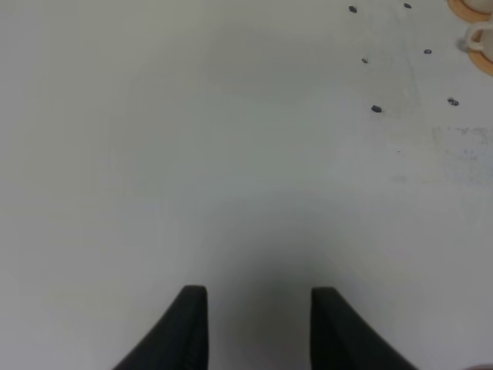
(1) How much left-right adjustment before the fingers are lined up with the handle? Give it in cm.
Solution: right 20.9 cm
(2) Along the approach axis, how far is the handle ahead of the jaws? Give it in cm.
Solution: about 34.8 cm
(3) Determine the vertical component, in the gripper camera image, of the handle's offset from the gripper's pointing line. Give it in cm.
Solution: up 4.3 cm
